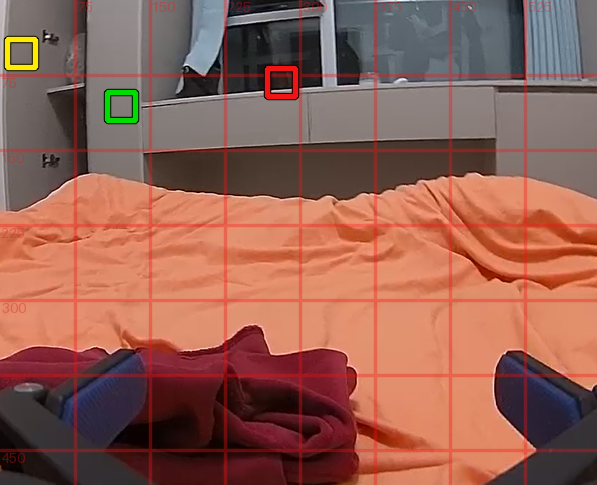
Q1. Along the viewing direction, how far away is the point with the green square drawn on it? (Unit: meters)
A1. 2.17 meters

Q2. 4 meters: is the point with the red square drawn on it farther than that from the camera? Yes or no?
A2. No

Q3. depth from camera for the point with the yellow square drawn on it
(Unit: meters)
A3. 2.10 meters

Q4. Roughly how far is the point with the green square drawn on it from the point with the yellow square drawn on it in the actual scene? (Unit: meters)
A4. 0.56 meters

